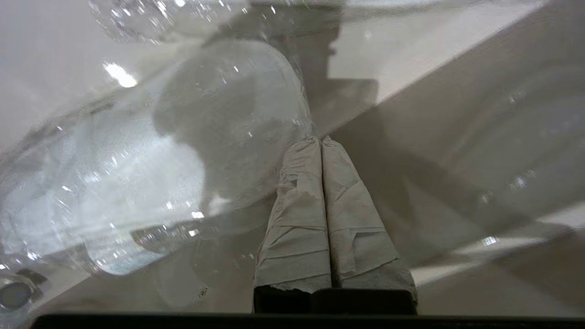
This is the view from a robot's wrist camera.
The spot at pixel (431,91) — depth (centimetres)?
Depth: 24.5 centimetres.
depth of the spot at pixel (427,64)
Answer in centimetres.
23.3 centimetres.
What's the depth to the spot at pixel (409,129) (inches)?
Around 10.3 inches.
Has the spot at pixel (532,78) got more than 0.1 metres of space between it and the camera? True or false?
true
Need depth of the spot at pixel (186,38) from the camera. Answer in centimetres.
Somewhere near 21.4 centimetres.
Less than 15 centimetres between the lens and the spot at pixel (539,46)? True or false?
false
